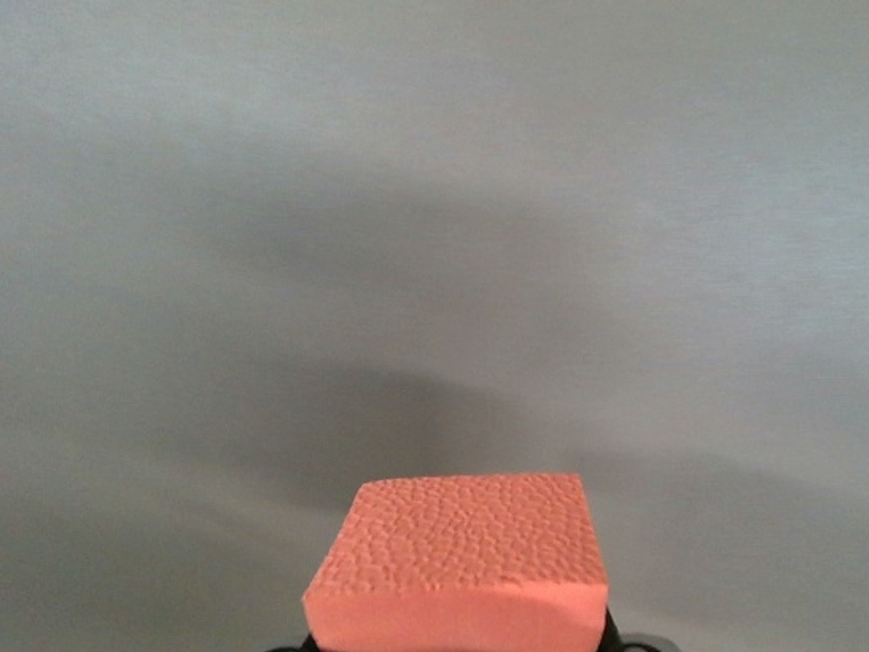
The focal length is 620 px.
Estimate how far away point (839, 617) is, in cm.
27.4
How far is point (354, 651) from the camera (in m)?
0.120
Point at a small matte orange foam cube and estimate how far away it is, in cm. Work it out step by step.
Location: (457, 595)
Opposite edges: (306, 614), (604, 614)
Size in pixels = 604 - 306 = 298 px
Real size ≈ 5.8 cm
Distance = focal length · real size / size in pixels = 620 · 5.8 / 298 = 12.1 cm
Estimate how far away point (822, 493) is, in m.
0.263
